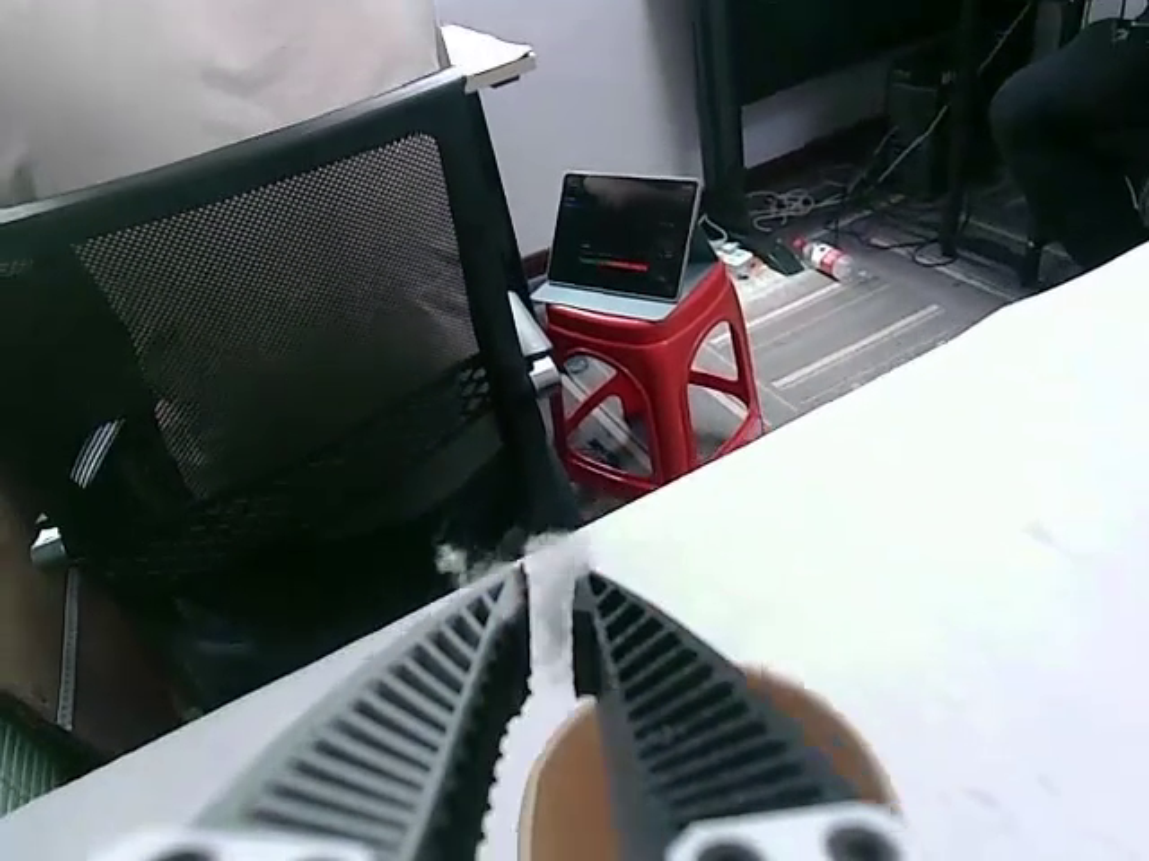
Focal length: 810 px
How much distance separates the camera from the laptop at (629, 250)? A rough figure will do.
126 cm

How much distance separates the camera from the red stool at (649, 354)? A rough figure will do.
122 cm

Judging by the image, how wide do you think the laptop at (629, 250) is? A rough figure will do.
26 cm

